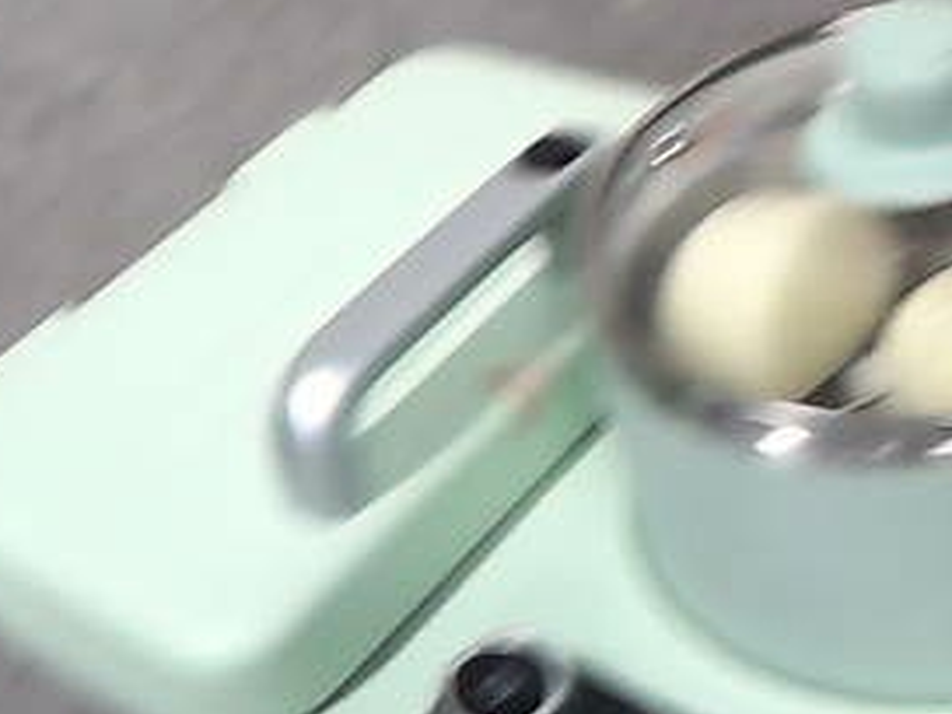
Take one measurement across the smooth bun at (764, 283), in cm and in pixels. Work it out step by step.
True size: about 5.0 cm
Edges: (702, 221), (841, 359)
Size in the image = sqrt((841 - 702)^2 + (359 - 221)^2) = 196 px
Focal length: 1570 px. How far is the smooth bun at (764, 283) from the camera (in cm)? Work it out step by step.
Distance from the camera = focal length * true size / size in the image = 1570 * 5.0 / 196 = 40.1 cm
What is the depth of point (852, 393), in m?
0.396
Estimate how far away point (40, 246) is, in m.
0.710
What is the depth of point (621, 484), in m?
0.449
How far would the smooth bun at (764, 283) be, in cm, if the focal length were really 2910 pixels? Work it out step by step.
Distance from the camera = focal length * true size / size in the image = 2910 * 5.0 / 196 = 74.2 cm
